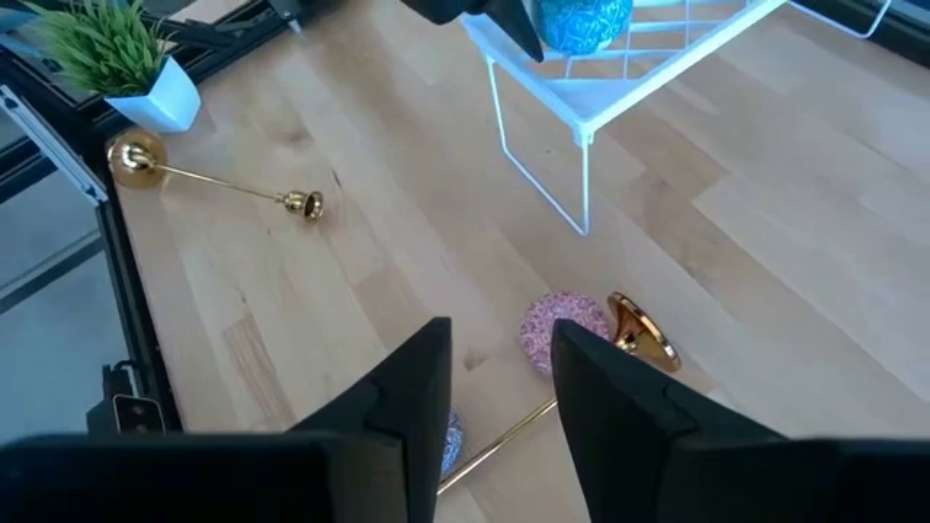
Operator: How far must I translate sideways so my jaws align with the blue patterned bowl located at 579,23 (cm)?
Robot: About 5.9 cm to the right, I think.
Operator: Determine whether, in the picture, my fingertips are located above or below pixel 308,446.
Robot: The fingertips appear above pixel 308,446 in the picture.
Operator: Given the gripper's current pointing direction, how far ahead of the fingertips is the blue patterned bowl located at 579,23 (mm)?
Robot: 218 mm forward.
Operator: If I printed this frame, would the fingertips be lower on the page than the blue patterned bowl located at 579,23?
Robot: Yes.
